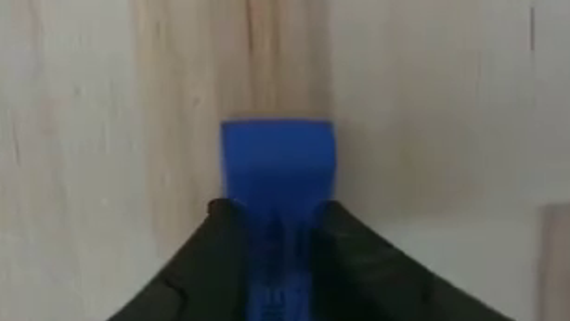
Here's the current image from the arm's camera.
Q1. What's the range from the camera to the surface at (218,156)?
A1. 10.0 cm

Q2. Estimate how far from the lens the surface at (335,303) is.
A2. 8.7 cm

Q3. Quick check: how far is the blue eraser at (277,184) from the surface at (86,310)?
A3. 4.1 cm

